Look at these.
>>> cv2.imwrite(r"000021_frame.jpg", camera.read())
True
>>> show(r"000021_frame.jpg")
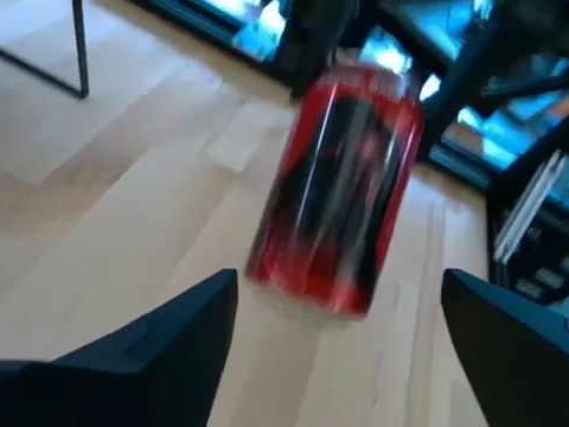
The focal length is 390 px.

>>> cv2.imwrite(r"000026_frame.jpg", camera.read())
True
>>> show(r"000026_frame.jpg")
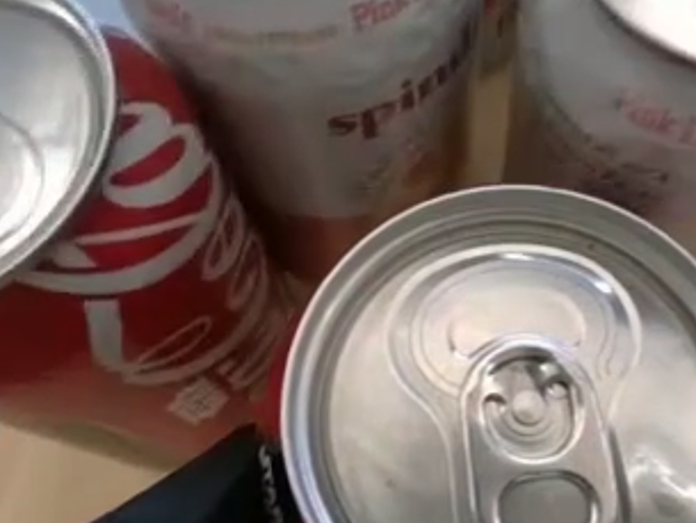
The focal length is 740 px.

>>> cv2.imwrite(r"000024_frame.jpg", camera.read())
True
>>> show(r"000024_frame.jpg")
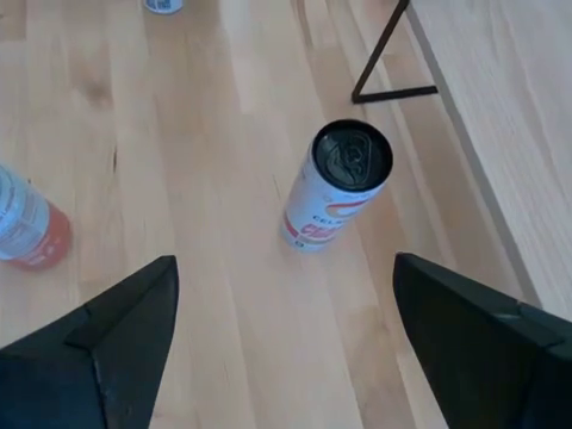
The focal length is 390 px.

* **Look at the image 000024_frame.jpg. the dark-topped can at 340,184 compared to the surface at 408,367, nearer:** the dark-topped can at 340,184
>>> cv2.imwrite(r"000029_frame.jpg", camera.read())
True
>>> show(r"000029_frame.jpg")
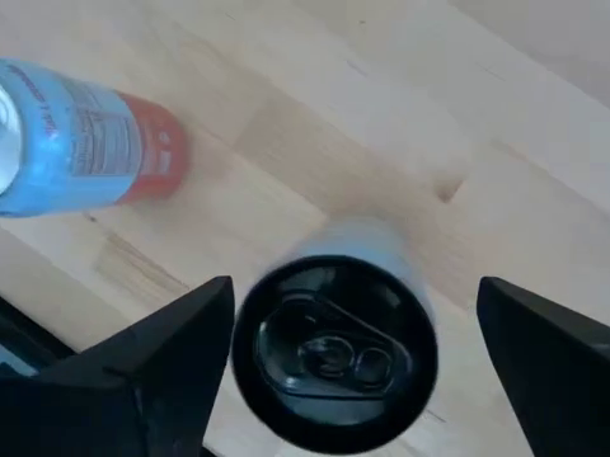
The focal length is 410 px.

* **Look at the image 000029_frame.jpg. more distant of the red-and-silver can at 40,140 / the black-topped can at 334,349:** the red-and-silver can
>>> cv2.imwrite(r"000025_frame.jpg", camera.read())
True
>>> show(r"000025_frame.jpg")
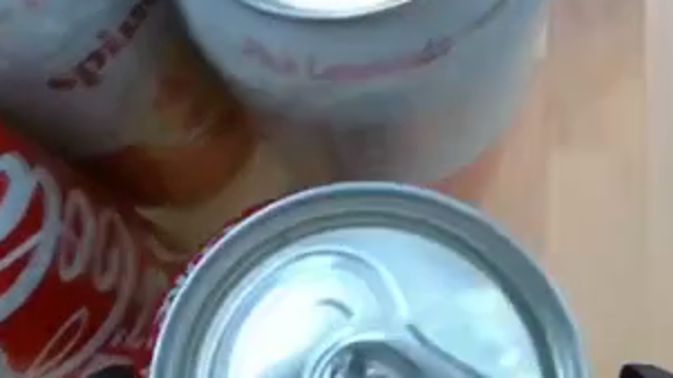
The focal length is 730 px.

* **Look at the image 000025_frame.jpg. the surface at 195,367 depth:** 93 mm
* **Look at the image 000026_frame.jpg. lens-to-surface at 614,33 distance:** 102 mm
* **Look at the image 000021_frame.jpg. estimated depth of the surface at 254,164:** 441 mm
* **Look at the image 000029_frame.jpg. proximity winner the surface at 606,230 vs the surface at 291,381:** the surface at 291,381
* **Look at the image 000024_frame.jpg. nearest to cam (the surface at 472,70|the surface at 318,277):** the surface at 472,70
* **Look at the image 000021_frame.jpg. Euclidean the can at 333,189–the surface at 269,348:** 205 mm
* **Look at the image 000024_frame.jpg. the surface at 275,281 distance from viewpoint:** 382 mm
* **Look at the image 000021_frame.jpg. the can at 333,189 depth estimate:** 166 mm
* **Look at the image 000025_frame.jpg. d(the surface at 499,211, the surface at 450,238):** 268 mm
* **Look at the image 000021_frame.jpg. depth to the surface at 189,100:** 466 mm
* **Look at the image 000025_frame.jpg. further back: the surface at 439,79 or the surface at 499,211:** the surface at 499,211
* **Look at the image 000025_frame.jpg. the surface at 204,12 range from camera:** 118 mm
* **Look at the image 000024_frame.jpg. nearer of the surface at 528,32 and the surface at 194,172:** the surface at 528,32
